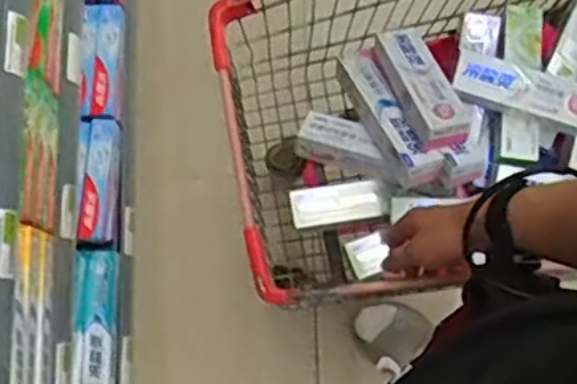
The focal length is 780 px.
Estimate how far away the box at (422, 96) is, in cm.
104.7
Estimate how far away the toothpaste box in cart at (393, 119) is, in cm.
107.3
